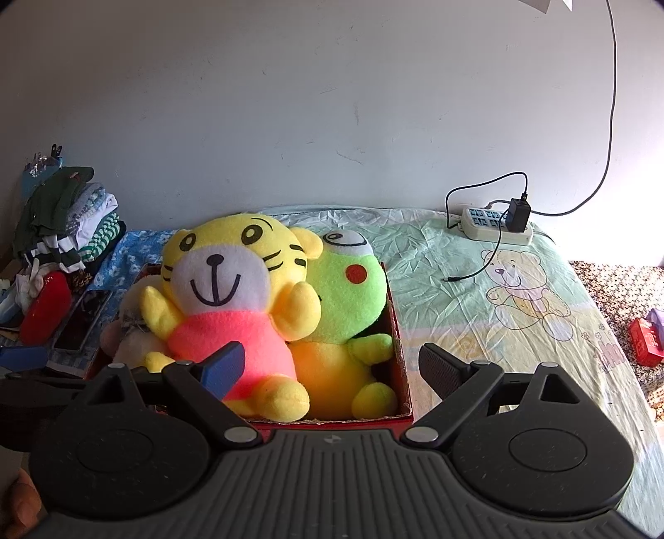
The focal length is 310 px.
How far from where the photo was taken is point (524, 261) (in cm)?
55.8

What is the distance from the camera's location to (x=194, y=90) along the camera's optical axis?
545 mm

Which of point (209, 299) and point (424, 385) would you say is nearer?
point (209, 299)

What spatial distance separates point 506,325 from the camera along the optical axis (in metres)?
0.431

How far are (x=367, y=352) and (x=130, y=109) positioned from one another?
75.2cm

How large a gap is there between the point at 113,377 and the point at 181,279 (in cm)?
15.0

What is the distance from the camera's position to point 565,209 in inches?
26.50

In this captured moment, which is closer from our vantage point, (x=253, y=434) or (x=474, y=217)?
(x=253, y=434)

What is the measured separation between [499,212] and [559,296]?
26.3cm

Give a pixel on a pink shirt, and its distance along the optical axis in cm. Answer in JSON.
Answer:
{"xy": [232, 330], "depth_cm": 20.6}

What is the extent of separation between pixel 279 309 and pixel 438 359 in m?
0.137

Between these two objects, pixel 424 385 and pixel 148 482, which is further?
pixel 424 385

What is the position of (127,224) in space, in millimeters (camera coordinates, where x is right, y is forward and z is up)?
(-597, 748, 132)

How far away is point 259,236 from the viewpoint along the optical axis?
0.758 ft

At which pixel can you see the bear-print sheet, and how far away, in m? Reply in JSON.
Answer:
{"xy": [519, 299], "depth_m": 0.477}

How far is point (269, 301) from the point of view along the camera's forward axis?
22.0 cm

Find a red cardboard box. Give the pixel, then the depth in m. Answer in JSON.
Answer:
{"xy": [399, 357], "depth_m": 0.244}

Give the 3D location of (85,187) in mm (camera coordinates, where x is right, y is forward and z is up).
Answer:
(-560, 516, 187)

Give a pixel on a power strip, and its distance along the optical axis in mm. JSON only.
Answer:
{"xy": [492, 224], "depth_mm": 616}

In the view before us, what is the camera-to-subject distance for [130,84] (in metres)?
0.517

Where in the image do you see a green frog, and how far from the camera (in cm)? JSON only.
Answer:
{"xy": [349, 290], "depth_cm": 25.8}

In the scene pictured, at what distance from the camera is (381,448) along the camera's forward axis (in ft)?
0.174
